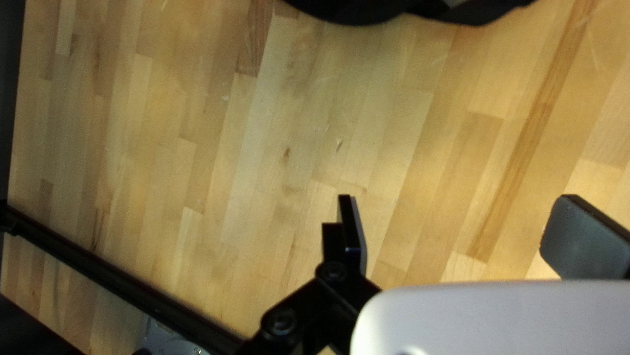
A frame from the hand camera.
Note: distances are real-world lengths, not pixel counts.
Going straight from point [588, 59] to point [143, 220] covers 0.461 m.
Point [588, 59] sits 0.244 m from the camera.
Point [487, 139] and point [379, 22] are 0.133 m apart.
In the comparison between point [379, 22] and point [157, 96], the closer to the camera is point [379, 22].
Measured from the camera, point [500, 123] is 0.269 m away.
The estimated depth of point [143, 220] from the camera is 0.423 m.
